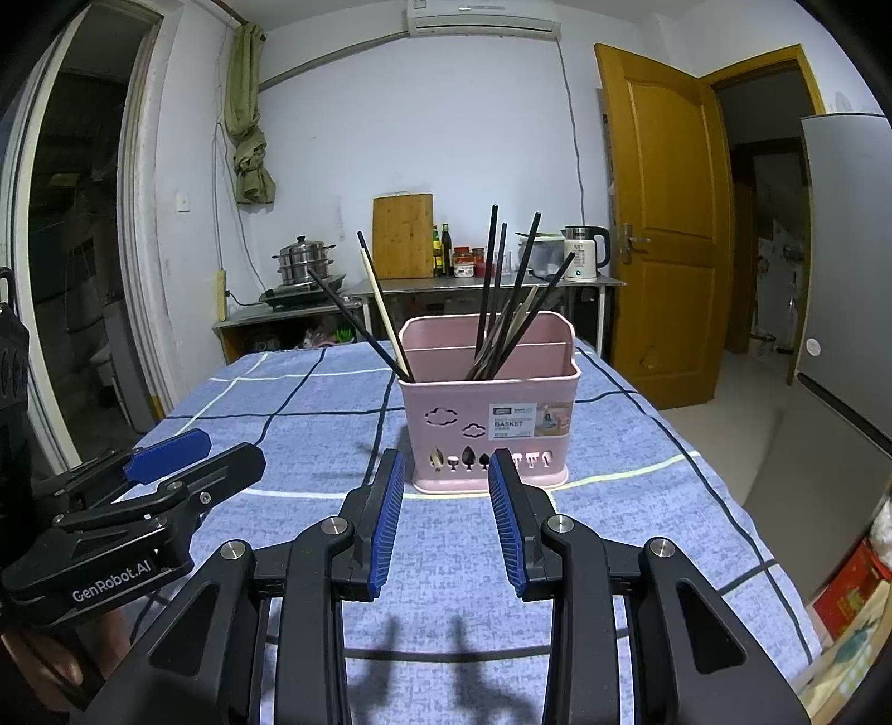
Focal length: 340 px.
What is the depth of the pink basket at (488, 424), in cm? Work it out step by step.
Actual span ≈ 13.8 cm
Edge pixels: (404, 406), (574, 397)
Apparent span = sqrt((574 - 404)^2 + (406 - 397)^2) = 170 px
Depth = focal length * actual span / apparent span = 340 * 13.8 / 170 = 27.6 cm
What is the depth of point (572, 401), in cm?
26.4
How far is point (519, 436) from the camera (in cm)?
27.8
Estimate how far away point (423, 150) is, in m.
1.493
